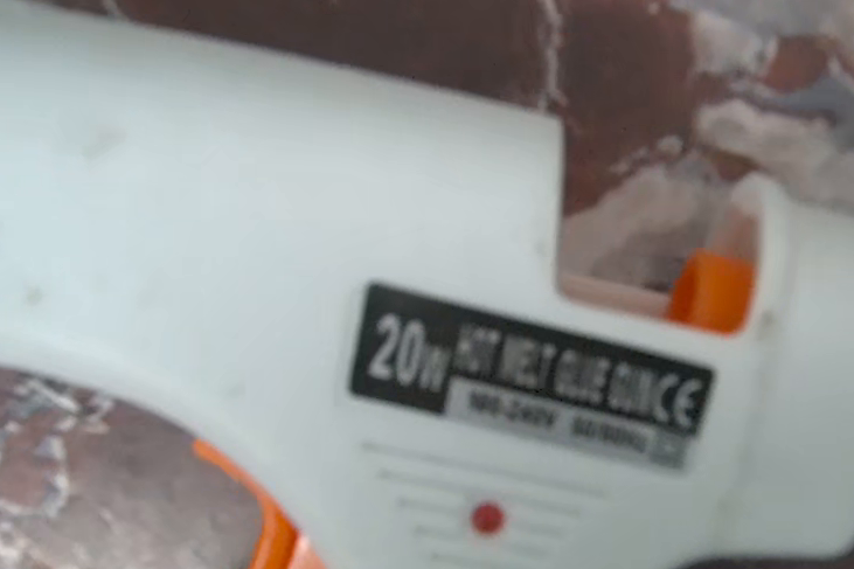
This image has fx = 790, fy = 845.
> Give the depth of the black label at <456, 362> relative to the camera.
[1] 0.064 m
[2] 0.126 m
[1] 0.064 m
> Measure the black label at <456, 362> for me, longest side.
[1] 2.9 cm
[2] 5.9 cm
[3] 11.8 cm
[1] 2.9 cm
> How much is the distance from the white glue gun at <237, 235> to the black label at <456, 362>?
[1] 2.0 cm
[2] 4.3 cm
[1] 2.0 cm
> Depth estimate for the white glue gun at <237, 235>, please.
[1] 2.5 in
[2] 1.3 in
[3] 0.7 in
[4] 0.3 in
[1] 2.5 in
